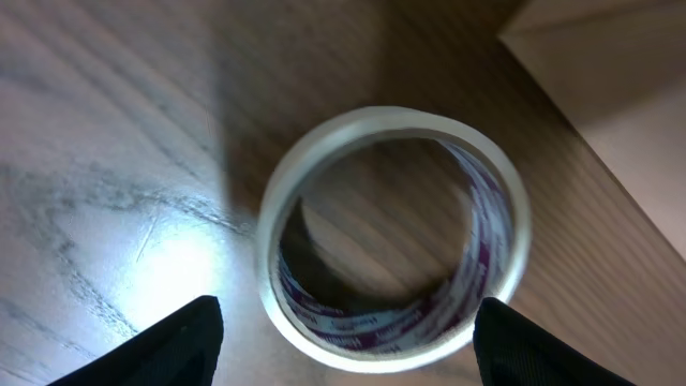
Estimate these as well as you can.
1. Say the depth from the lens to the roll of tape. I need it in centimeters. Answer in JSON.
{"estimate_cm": 12.9}
